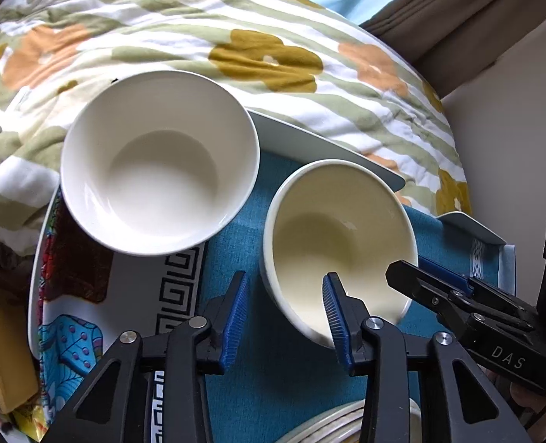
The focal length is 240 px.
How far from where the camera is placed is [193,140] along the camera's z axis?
15.6 centimetres

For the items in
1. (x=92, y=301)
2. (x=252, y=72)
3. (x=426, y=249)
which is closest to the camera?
(x=92, y=301)

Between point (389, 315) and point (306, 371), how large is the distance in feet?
0.257

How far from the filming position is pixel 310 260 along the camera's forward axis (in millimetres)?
175

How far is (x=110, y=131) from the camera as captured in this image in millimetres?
117

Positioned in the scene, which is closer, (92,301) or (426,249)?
(92,301)

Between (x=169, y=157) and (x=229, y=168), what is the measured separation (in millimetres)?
50

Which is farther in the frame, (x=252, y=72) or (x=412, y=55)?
(x=412, y=55)

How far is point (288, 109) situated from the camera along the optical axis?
422 millimetres

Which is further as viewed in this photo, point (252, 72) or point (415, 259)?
point (252, 72)

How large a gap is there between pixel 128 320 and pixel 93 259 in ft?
0.151

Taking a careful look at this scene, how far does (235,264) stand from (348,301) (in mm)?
91

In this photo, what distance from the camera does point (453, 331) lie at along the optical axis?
84 mm

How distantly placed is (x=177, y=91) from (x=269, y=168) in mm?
93

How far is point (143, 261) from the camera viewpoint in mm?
140

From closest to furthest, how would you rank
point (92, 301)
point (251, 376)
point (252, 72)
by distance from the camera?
point (92, 301), point (251, 376), point (252, 72)

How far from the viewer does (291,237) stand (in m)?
0.172

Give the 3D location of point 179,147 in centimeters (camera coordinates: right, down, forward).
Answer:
(-6.8, -5.2, 15.7)

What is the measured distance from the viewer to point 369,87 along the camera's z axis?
58.2 cm

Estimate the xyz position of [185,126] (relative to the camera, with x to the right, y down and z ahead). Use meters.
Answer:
(-0.061, -0.065, 0.149)

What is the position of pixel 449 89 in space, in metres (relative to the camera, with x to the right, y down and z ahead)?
(0.922, -0.704, 0.861)

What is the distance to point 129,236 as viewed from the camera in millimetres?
135

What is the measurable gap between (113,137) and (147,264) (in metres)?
0.086
